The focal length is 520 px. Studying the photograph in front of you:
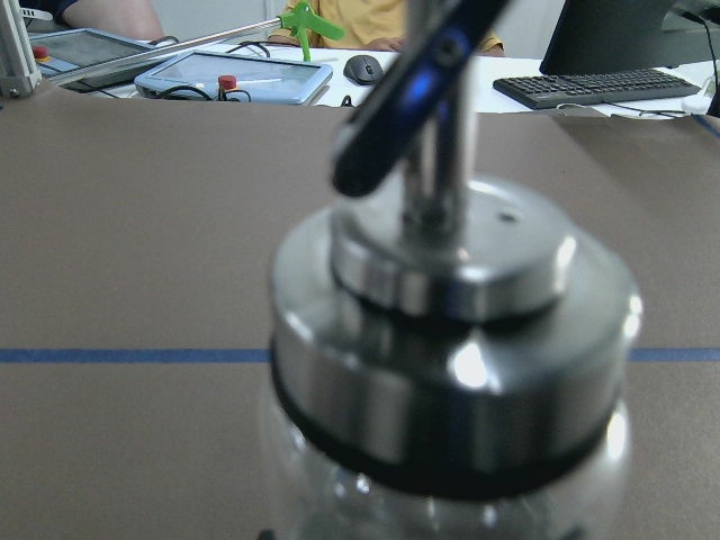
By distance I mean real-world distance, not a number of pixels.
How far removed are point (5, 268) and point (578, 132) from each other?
1.854 feet

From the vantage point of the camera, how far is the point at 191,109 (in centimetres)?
57.3

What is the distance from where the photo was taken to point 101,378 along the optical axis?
0.863ft

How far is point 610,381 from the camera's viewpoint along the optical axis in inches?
10.67

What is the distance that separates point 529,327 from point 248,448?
0.141 meters

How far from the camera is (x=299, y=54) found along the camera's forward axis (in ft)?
3.793

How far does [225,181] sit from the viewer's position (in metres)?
0.444

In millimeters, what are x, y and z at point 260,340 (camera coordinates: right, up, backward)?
(-57, -41, -293)

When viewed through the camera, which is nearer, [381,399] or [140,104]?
[381,399]

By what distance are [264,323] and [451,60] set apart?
0.191m

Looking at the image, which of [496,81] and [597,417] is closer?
[597,417]

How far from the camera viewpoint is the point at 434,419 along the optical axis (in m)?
0.211

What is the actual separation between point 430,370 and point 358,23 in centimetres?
138.8

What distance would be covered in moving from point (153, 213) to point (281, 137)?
0.177 metres

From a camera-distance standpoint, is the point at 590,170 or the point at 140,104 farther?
the point at 140,104

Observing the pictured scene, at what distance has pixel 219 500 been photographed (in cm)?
21.6

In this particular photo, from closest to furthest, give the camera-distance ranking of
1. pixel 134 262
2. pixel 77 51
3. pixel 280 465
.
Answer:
pixel 280 465
pixel 134 262
pixel 77 51

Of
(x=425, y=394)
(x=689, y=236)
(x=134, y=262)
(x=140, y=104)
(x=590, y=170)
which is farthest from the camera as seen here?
(x=140, y=104)

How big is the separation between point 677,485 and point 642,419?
3.7 cm

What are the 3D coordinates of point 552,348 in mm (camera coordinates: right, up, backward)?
(92, -38, -250)

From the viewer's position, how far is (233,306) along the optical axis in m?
0.314

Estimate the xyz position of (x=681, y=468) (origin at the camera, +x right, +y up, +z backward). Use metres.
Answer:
(0.150, -0.094, -0.242)

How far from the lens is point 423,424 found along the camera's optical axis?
211 mm
